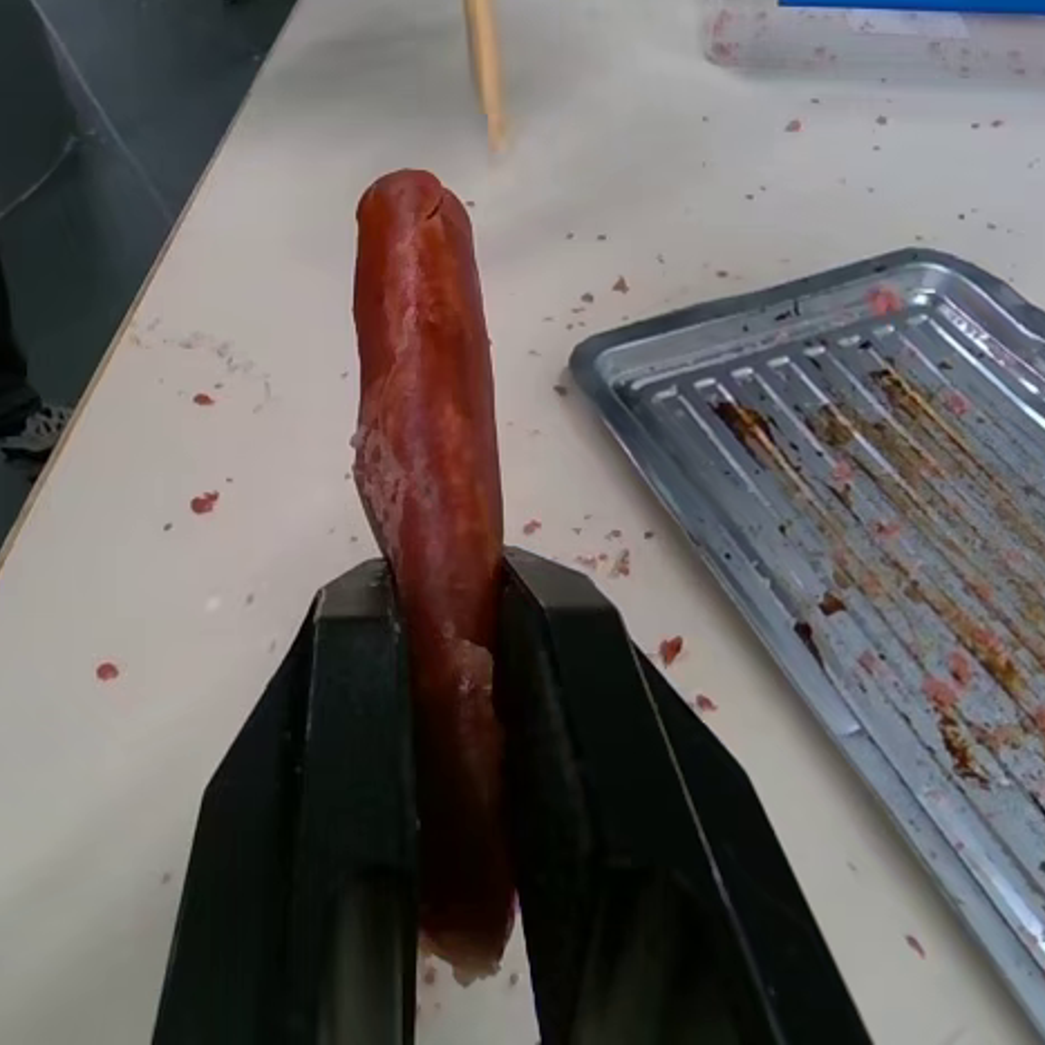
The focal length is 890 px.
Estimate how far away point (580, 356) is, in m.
0.244
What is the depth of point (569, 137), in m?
0.337
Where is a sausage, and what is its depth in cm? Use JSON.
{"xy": [428, 464], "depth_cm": 8.7}
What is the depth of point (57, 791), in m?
0.176
